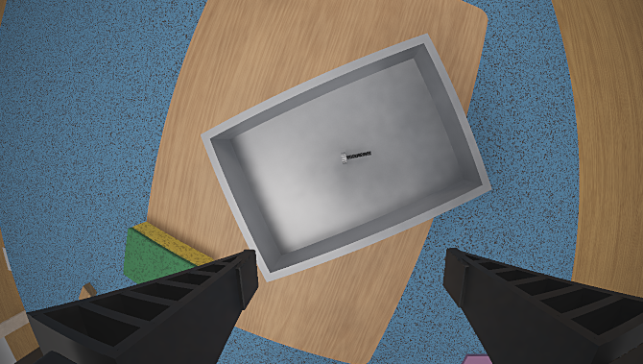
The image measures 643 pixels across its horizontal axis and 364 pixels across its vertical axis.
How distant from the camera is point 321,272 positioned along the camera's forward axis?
0.868 feet

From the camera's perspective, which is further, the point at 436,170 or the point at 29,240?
the point at 29,240

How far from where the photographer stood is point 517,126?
9.08 inches

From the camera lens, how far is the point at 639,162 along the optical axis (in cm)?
88.1

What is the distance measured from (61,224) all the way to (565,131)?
2.118ft

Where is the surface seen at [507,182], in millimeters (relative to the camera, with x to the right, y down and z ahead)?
(176, 3, 238)

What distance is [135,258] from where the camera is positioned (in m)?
0.252

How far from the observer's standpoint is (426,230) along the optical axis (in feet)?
0.820

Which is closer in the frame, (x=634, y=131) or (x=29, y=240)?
(x=29, y=240)

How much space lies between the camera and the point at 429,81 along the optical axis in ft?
0.718

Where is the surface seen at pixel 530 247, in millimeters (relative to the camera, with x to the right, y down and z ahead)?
(214, 70, 243)

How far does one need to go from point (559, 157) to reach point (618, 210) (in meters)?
1.463

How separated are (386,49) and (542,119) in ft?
0.587

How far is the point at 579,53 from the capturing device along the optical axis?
872mm

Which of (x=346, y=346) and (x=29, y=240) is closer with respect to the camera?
(x=346, y=346)

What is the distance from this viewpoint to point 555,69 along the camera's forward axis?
0.217 meters

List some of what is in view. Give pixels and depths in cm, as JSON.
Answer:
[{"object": "block", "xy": [87, 291], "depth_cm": 29.4}, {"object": "sponge", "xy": [156, 254], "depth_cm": 24.7}, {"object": "bolt", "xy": [346, 157], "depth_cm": 24.0}, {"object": "tray", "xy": [363, 195], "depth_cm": 24.9}]

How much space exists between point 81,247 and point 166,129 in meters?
0.232
